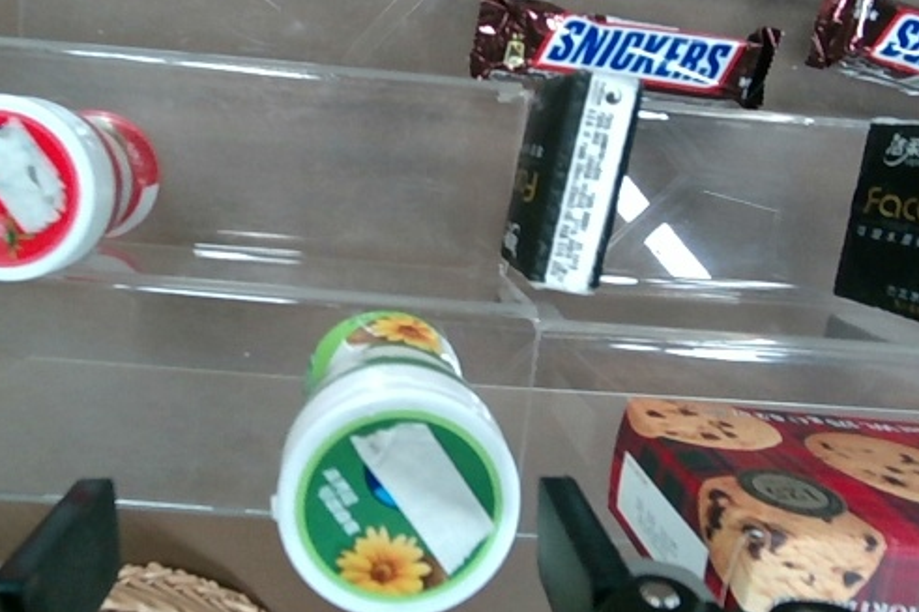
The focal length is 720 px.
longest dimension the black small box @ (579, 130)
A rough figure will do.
Maybe 7 centimeters.
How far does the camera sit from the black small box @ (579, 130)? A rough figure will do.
I'd say 24 centimeters.
